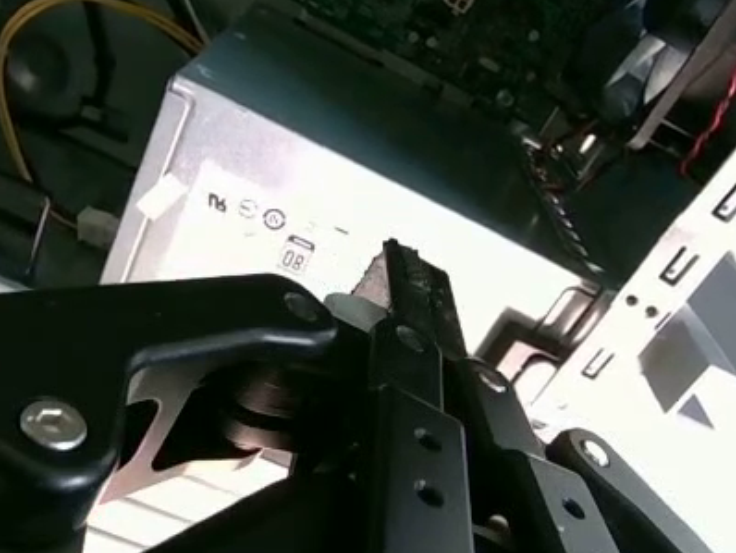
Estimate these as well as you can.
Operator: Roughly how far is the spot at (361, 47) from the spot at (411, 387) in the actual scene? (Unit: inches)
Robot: 10.0in
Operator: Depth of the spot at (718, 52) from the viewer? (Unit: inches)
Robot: 7.6in
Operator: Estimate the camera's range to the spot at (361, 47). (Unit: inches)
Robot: 13.2in
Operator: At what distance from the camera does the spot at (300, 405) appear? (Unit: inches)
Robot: 4.5in
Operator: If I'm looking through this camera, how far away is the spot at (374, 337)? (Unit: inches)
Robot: 4.8in
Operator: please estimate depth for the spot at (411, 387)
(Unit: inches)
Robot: 4.3in
